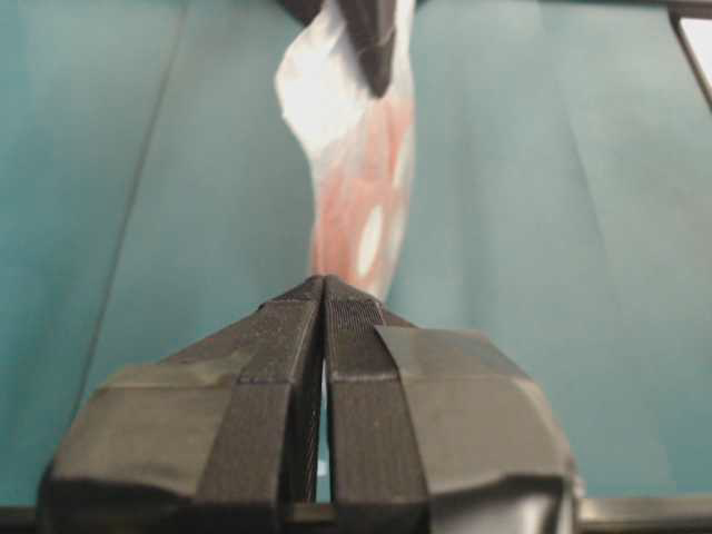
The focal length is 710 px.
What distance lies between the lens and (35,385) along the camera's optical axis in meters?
0.44

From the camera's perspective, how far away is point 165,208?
54.2 cm

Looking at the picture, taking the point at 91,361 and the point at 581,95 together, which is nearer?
the point at 91,361

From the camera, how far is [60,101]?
629 millimetres

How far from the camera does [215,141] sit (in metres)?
0.60

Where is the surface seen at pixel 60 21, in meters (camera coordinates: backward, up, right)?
(-0.717, 0.245, -0.288)

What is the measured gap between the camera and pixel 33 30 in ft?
2.31

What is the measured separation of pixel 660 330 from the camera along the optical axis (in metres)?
0.48

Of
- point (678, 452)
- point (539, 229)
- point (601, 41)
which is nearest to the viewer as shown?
point (678, 452)

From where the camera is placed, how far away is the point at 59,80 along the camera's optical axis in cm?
65.0

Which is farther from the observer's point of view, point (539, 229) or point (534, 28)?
point (534, 28)

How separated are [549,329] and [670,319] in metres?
0.09

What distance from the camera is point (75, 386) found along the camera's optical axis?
17.27 inches

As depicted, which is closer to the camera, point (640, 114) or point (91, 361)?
point (91, 361)

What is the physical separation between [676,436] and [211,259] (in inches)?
12.84

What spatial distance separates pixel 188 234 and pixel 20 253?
0.12 metres

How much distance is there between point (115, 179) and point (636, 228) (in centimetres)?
40.9

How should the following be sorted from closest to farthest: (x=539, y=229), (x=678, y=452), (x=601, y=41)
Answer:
(x=678, y=452), (x=539, y=229), (x=601, y=41)

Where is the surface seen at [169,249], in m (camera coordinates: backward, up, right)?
(-0.515, 0.009, -0.126)

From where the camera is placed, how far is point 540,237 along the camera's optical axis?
0.53 m

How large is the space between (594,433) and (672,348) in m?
0.09

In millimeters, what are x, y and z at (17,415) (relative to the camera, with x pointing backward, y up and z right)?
(-425, -92, -197)

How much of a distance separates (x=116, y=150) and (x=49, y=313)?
0.17 meters
